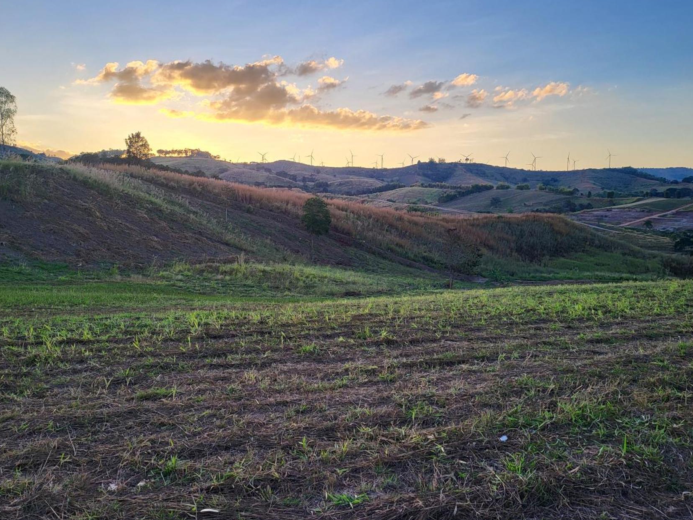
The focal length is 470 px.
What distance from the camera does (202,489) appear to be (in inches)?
141

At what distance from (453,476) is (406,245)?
40975mm

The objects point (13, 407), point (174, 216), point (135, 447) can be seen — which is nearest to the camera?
point (135, 447)

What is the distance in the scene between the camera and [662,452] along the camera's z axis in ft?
13.7

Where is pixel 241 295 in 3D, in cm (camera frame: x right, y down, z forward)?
(-427, 143, 1890)

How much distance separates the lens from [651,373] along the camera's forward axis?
6155mm

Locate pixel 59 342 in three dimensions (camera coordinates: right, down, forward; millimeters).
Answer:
(-4725, 1353, 7568)

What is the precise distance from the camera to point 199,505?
11.1 feet

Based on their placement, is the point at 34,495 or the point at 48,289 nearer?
the point at 34,495

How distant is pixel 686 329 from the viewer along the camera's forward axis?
8577 millimetres

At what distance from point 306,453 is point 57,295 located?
44.9 feet

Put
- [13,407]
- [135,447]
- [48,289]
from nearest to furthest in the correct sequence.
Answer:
[135,447]
[13,407]
[48,289]

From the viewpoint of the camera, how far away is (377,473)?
3875 millimetres

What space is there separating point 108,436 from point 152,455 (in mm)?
651

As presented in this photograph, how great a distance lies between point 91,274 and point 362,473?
2046cm

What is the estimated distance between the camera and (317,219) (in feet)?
119

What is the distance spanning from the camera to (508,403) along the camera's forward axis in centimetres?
518

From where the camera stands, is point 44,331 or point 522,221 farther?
point 522,221

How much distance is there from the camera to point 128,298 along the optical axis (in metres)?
15.0

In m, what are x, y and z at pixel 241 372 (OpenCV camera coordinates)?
(-1.41, 1.51, 6.29)

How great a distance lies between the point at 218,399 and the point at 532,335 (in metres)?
5.66

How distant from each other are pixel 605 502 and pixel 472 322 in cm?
597
